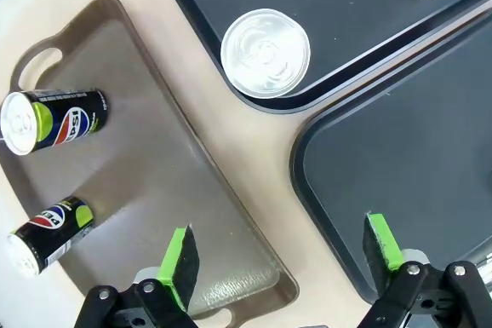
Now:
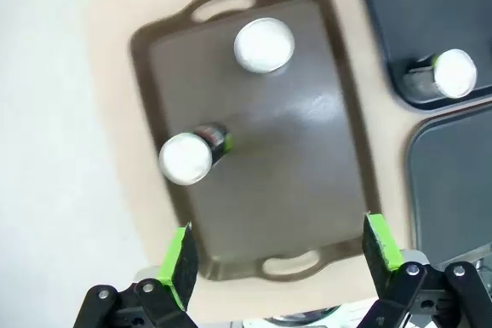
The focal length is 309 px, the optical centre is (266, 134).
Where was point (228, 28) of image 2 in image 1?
[52, 88]
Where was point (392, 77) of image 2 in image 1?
hidden
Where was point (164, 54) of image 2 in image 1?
hidden
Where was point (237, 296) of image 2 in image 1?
out of view
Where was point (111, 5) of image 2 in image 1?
out of view
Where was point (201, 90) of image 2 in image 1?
[54, 162]
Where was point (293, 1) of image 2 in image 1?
[97, 30]
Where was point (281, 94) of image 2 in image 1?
[117, 144]
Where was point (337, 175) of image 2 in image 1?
[213, 220]
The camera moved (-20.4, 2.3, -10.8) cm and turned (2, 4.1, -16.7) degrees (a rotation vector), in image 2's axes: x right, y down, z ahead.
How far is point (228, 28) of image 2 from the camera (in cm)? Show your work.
Match in image 1: (52, 88)
Lens distortion: too large to triangulate
Depth by eye ≈ 40.2 cm
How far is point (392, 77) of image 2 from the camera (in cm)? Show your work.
Match in image 1: hidden, so can't triangulate
Depth by eye ≈ 39.9 cm
